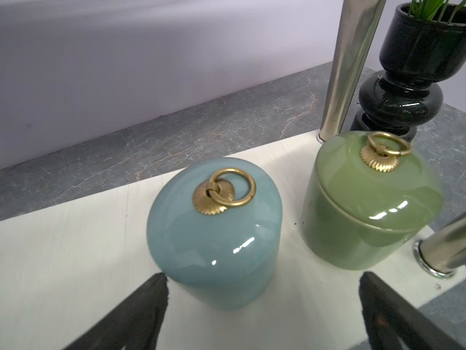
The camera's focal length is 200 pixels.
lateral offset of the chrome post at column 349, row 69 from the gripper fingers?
9.0 centimetres right.
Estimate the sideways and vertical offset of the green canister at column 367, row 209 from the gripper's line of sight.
5.9 centimetres right / 2.2 centimetres up.
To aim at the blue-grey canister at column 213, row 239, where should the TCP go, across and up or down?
2.1 centimetres left / 2.0 centimetres up.
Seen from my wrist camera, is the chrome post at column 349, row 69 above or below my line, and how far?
8.6 centimetres up.
